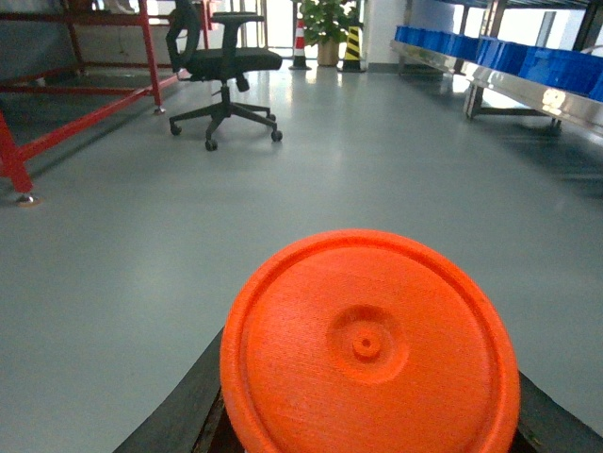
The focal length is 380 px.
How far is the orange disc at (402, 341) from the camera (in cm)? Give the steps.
Actual span ≈ 5.0 cm
Edges: (222, 341), (510, 341)
Span in pixels = 510 − 222 = 288 px
Depth = focal length × actual span / span in pixels = 380 × 5.0 / 288 = 6.6 cm
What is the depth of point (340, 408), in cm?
6.1
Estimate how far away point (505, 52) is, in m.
1.957
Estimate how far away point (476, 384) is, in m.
0.062
